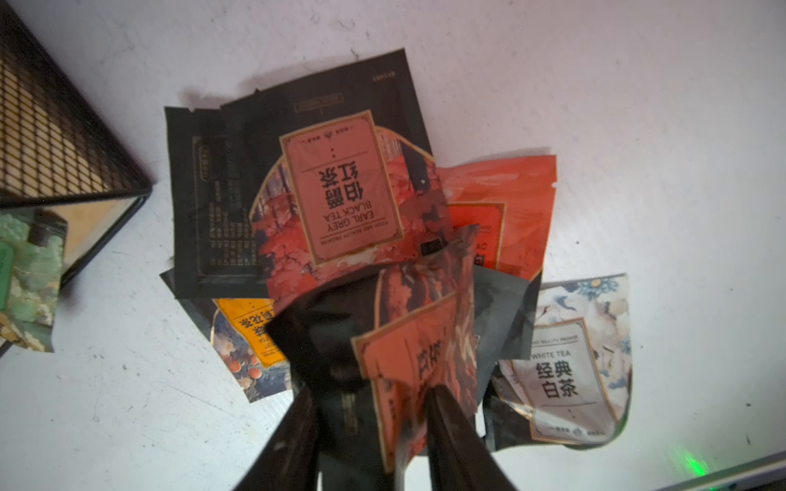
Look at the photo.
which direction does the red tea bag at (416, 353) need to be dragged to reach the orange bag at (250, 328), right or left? left
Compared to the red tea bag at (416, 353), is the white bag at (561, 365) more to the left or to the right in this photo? right
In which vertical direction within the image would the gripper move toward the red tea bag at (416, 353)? up
